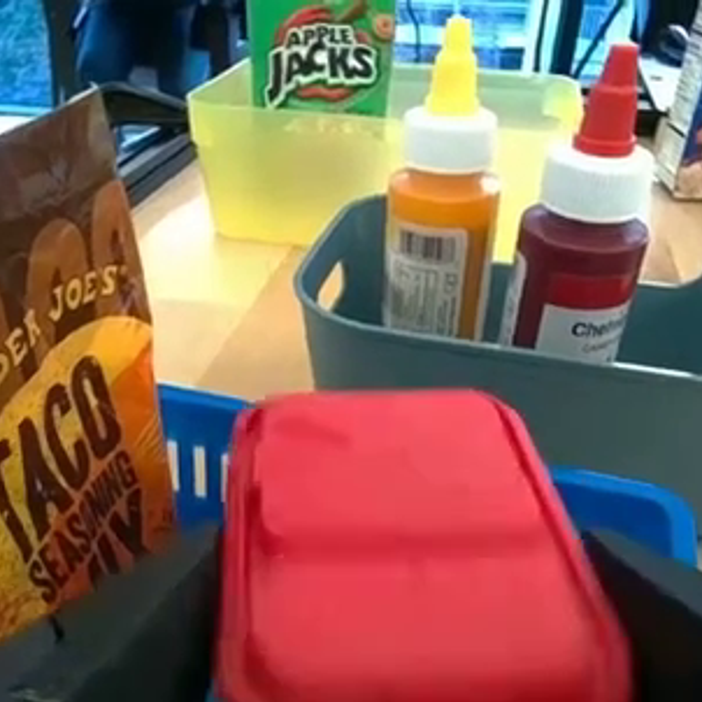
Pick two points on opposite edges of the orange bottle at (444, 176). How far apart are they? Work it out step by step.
Physical size ≈ 3.0 cm
Opposite edges: (397, 174), (499, 180)
Size in the image = sqrt((499 - 397)^2 + (180 - 174)^2) = 102 px
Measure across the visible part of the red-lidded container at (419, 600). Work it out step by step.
Physical size ≈ 4.4 cm
Opposite edges: (219, 613), (614, 613)
Size in the image = 614 - 219 = 395 px
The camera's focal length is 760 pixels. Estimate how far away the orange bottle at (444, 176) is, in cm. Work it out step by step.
Depth = focal length * physical size / size in the image = 760 * 3.0 / 102 = 22.4 cm
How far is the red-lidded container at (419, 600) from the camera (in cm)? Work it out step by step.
Depth = focal length * physical size / size in the image = 760 * 4.4 / 395 = 8.5 cm
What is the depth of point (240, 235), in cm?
38.8
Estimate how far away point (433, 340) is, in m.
0.191
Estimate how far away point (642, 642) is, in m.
0.086
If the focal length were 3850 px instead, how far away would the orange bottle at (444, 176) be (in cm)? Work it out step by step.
Depth = focal length * physical size / size in the image = 3850 * 3.0 / 102 = 113.2 cm
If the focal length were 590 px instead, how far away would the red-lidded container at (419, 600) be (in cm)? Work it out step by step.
Depth = focal length * physical size / size in the image = 590 * 4.4 / 395 = 6.6 cm
